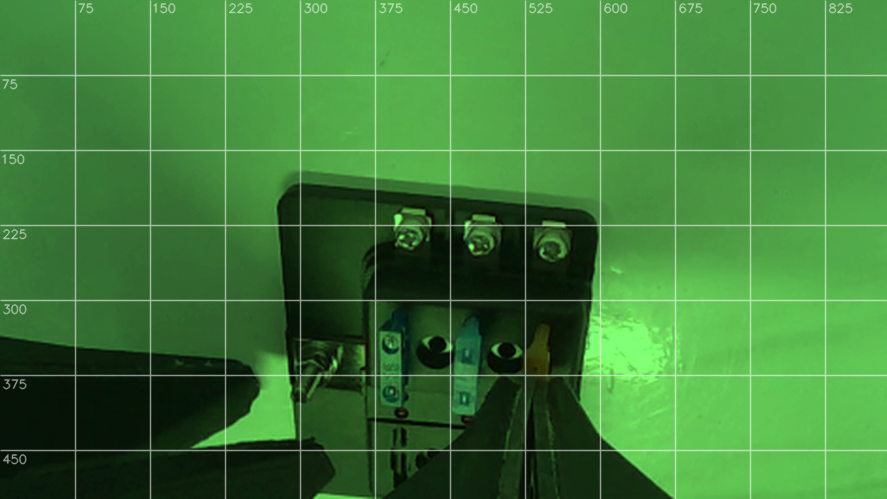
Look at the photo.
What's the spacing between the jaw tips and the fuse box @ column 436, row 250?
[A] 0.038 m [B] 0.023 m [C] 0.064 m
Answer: [A]
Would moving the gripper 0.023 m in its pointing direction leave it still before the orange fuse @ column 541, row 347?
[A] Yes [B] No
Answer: [B]
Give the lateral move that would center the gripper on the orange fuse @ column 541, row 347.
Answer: Right: 0.005 m.
